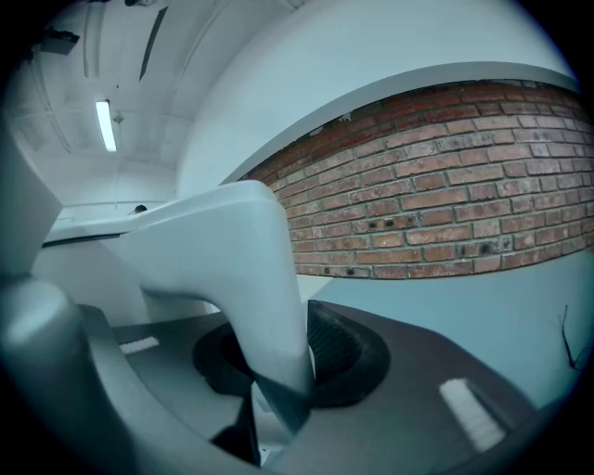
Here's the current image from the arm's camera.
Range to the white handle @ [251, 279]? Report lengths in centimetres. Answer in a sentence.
Measured from the camera, the white handle @ [251, 279] is 4.5 cm away.

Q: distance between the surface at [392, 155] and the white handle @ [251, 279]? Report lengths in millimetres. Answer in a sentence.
The surface at [392, 155] and the white handle @ [251, 279] are 579 mm apart.

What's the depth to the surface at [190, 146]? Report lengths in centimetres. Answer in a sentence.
The surface at [190, 146] appears at a camera distance of 167.2 cm.

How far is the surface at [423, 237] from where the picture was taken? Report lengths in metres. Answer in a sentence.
The distance from the camera to the surface at [423, 237] is 0.363 m.

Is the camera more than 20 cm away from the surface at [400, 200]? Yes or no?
yes

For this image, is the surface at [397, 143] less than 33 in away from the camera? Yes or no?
yes

